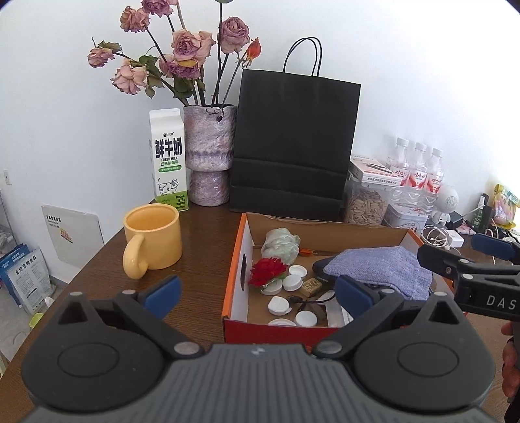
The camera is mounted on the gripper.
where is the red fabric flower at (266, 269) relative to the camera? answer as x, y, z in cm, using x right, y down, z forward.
(1.0, 7.1, 32.9)
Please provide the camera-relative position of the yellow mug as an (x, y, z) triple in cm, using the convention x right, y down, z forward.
(-16.4, 2.7, 33.1)
